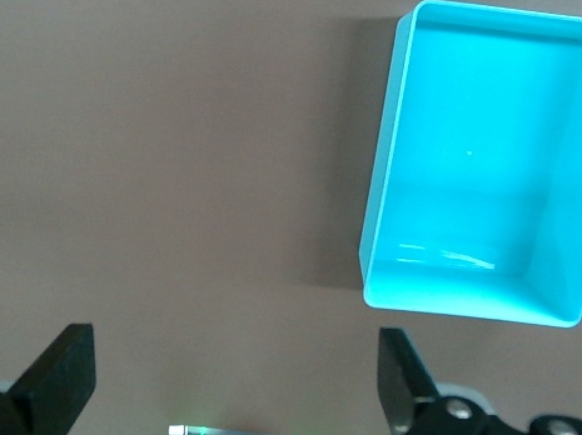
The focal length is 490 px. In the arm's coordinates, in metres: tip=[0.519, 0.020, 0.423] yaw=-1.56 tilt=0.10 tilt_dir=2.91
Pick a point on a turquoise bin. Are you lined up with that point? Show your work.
Turquoise bin: pixel (386, 160)
Spot straight below the gripper: (268, 135)
Offset right in the image ~ 0.124 m
Offset up in the image ~ -0.015 m
Image right, in the arm's axes = (cos(yaw), sin(yaw)) = (cos(-1.56), sin(-1.56)) = (0.011, -1.000)
Image up, in the arm's axes = (-sin(yaw), cos(yaw)) = (1.000, 0.011)
Move = offset right * image right + offset up * image up = 0.124 * (0.011, -1.000) + (-0.015) * (1.000, 0.011) = (-0.014, -0.124) m
New position = tip + move = (0.519, 0.020) + (-0.014, -0.124) = (0.505, -0.104) m
Distance to move = sqrt((-0.014)**2 + (-0.124)**2) = 0.125 m
Lined up (within 0.02 m)? 0.125 >= 0.02, so no
